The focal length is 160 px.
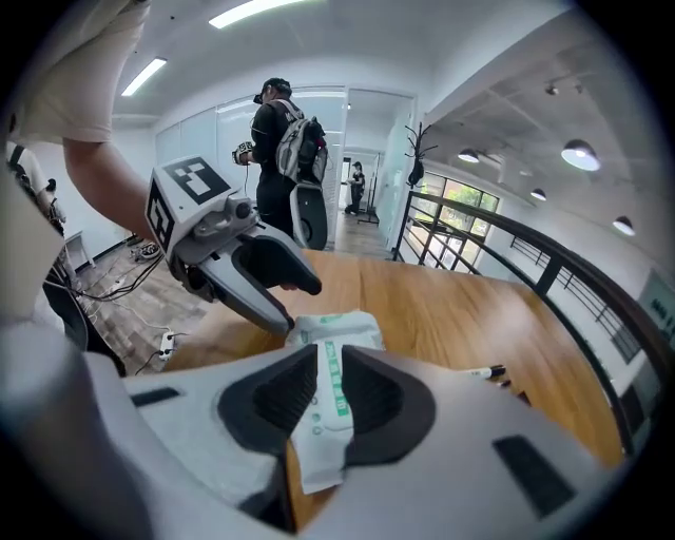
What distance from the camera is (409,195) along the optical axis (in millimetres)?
1664

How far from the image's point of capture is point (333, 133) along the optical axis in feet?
5.95

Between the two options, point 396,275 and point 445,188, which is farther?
point 445,188

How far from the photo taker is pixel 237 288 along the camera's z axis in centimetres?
12.3

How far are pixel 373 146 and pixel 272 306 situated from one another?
512.5 centimetres

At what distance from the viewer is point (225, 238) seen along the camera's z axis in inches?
5.52

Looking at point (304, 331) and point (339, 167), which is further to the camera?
point (339, 167)

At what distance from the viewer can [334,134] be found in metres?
1.82

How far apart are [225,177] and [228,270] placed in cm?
10.8

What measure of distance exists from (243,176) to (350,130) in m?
3.16

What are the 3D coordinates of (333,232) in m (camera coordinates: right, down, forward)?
(0.047, -0.596, 2.608)

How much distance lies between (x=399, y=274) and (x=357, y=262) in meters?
0.12

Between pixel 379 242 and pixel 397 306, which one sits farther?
pixel 379 242

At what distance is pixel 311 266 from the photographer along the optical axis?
0.20 metres

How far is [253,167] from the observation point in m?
2.20

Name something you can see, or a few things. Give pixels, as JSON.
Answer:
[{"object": "backpack", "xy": [283, 148]}]

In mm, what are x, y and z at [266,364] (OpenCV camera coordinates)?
(-35, 52, 75)

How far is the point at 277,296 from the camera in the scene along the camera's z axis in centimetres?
30.5
